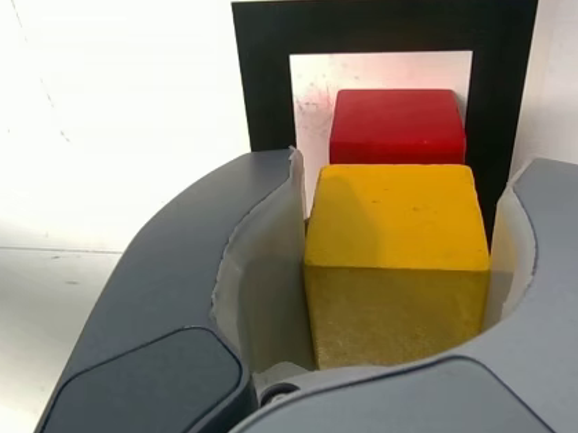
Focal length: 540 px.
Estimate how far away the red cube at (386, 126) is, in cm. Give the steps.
True size ≈ 4.0 cm
Endpoints: (331, 126), (462, 126)
Size in pixels = 462 - 331 = 131 px
Distance from the camera = focal length × true size / size in pixels = 540 × 4.0 / 131 = 16.5 cm
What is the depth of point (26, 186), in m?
0.235
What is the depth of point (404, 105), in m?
0.176
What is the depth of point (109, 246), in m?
0.249
